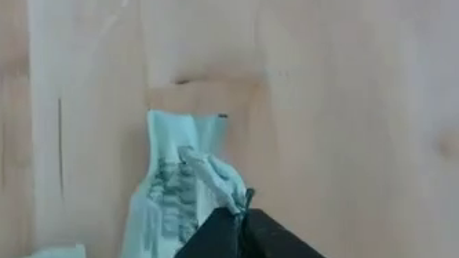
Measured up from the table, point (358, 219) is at 0.0 centimetres.
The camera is 15.2 centimetres above the table.
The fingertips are 4.1 centimetres off the table.
